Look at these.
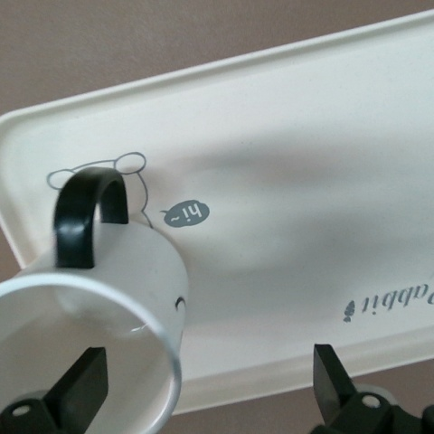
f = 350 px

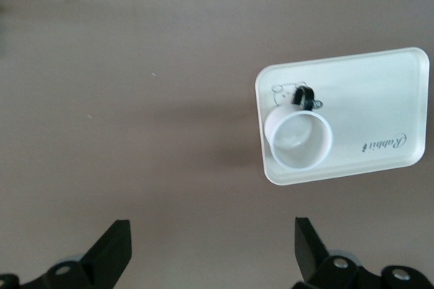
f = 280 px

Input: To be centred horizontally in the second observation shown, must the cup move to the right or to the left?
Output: Left.
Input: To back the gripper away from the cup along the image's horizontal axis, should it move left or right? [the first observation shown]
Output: Right.
